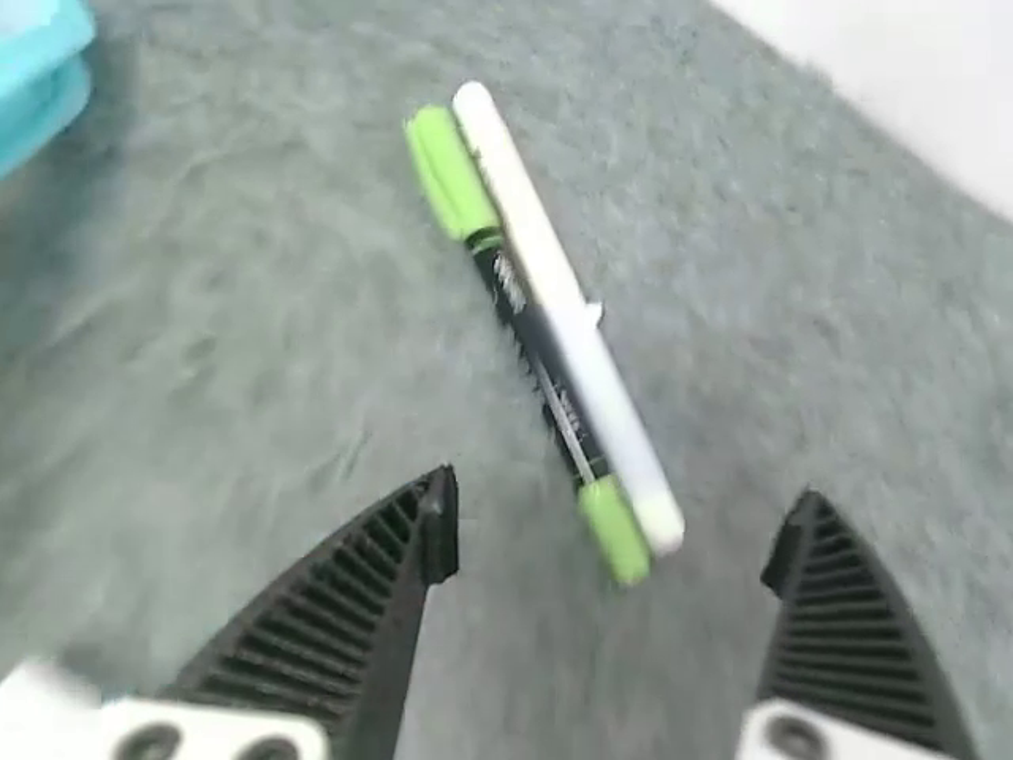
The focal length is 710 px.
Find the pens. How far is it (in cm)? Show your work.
Location: (529, 325)
Edge pixels: (419, 113), (636, 580)
Size in pixels = sqrt((636 - 419)**2 + (580 - 113)**2) = 515 px
Actual size ~ 14.8 cm
Distance = focal length * actual size / size in pixels = 710 * 14.8 / 515 = 20.4 cm
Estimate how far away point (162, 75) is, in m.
0.203
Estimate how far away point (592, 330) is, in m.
0.207
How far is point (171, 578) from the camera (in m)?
0.161
